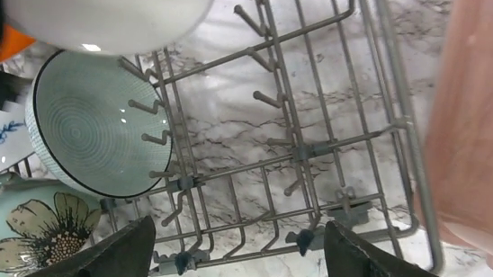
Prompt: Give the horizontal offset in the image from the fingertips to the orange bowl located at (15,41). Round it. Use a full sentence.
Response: Measured left/right from the fingertips, the orange bowl located at (15,41) sits 18 cm left.

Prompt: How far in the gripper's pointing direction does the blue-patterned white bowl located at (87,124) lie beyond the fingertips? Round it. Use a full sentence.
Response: Projected onto the approach axis, the distance from the fingertips to the blue-patterned white bowl located at (87,124) comes to 12 cm.

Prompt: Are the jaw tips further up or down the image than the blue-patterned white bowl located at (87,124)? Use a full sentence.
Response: The jaw tips are further down in the image.

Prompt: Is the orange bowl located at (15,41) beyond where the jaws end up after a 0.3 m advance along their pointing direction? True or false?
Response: false

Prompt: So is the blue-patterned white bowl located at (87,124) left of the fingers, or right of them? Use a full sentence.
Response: Compared with the jaws, the blue-patterned white bowl located at (87,124) is off to the left.

